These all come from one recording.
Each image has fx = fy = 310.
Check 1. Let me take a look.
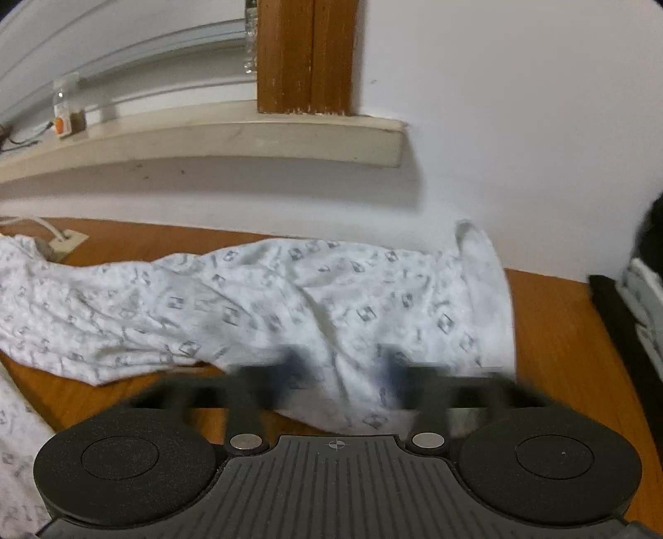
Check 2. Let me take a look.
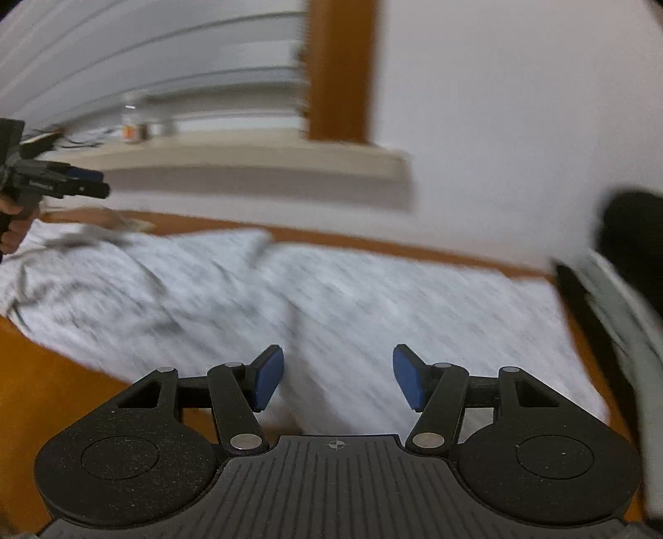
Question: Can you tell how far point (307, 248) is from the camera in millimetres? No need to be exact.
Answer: 324

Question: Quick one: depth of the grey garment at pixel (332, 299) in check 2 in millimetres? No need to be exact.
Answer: 259

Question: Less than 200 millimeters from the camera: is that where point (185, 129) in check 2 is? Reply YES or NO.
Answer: NO

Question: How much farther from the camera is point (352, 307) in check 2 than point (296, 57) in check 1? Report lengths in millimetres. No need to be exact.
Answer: 77

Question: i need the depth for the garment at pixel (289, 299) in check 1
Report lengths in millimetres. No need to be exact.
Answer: 190

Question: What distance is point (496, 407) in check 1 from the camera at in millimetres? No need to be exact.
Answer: 67

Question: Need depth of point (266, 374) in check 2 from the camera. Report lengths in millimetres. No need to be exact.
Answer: 103

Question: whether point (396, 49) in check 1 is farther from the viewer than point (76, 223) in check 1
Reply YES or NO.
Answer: NO

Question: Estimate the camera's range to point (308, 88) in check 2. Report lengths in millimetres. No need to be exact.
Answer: 274

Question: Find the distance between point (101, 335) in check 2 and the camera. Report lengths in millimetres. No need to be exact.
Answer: 187

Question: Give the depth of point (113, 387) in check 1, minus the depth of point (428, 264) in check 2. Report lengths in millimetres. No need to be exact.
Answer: -180

